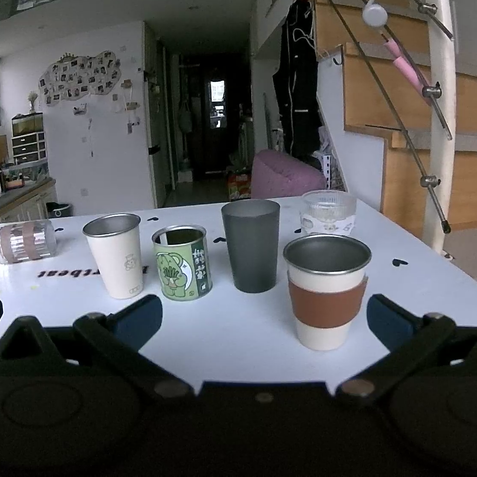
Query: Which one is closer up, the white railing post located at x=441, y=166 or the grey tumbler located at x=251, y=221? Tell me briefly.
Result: That would be the grey tumbler.
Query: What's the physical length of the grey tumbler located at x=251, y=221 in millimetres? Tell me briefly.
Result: around 124 millimeters
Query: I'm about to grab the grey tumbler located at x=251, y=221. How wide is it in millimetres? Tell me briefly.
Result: Probably around 64 millimeters.
